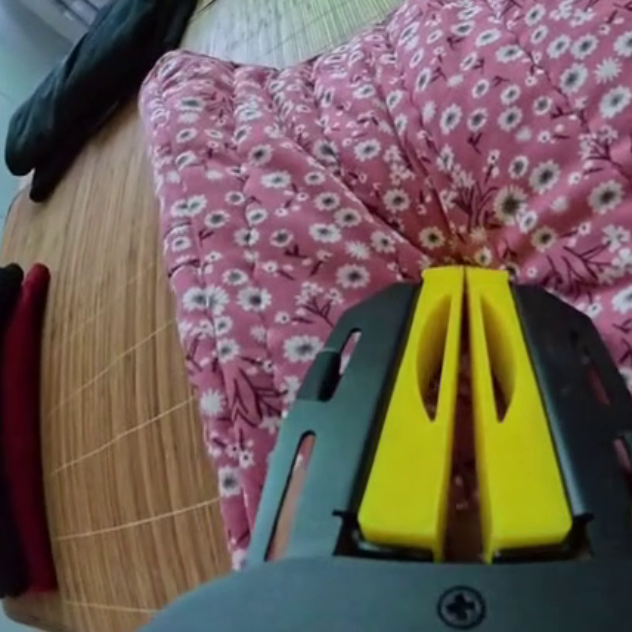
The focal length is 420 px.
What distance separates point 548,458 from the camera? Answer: roughly 2.6 in
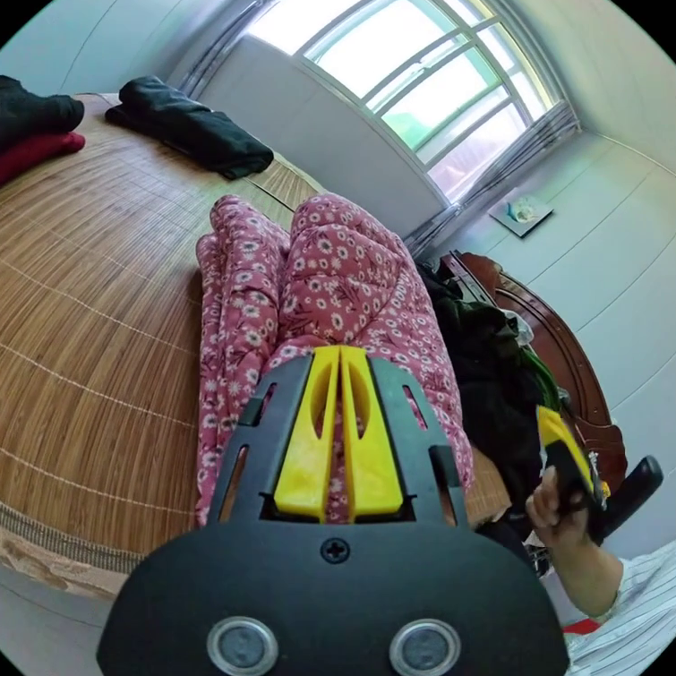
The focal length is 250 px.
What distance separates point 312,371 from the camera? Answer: roughly 4.2 in
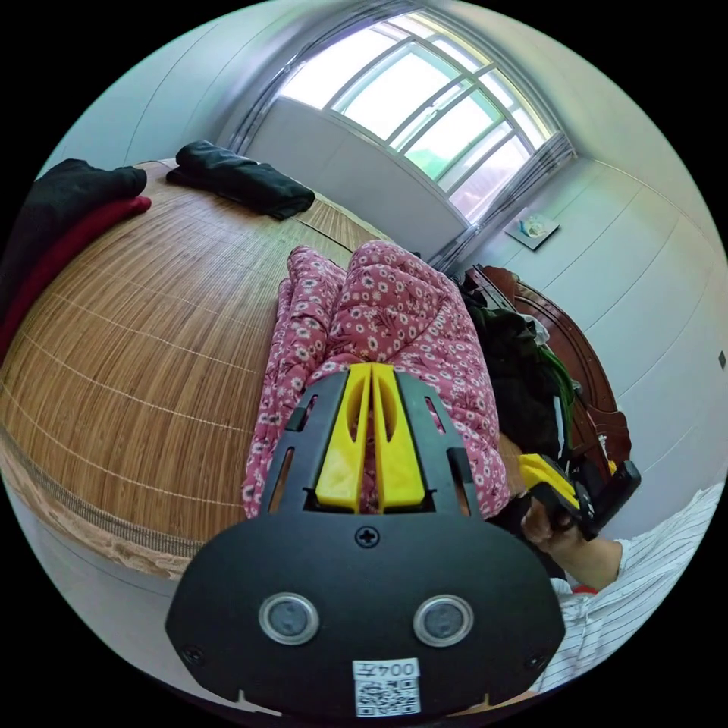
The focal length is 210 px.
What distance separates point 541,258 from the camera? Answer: roughly 59.0 in
